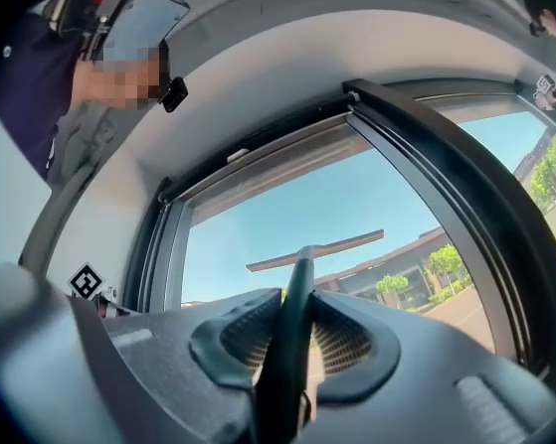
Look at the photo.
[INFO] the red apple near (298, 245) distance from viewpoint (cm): not in the image
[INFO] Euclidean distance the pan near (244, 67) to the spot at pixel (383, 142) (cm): pan not found
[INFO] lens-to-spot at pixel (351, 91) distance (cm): 33
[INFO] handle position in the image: (288, 335)
